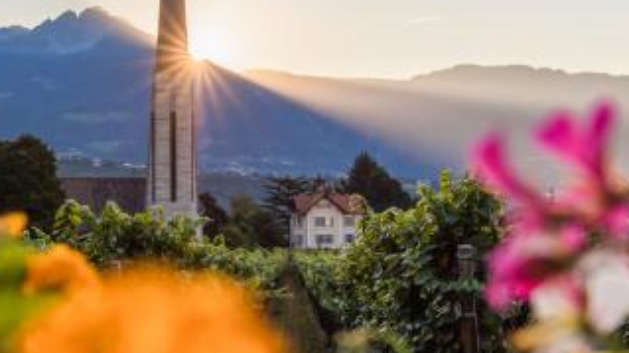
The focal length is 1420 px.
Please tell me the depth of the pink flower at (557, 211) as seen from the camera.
~25.1 cm
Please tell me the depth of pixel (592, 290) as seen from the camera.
~25.1 cm
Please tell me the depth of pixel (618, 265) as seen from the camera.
~25.1 cm
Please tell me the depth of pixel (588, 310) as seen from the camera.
~25.1 cm
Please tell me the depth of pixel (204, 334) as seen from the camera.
~24.6 cm
